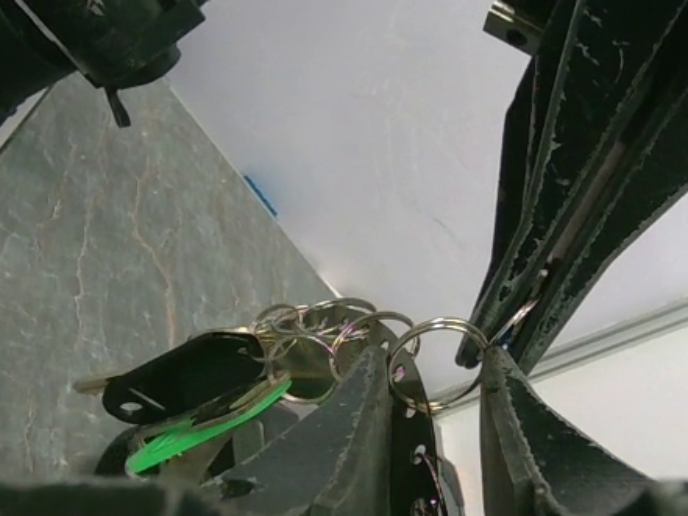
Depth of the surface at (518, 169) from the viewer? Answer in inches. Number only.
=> 7.0
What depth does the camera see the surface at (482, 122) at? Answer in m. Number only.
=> 0.780
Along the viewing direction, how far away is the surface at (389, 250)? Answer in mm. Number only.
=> 899
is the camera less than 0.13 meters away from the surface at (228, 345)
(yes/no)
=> no
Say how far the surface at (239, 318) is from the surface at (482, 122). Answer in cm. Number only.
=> 37.2
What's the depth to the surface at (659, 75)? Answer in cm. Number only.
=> 12.2
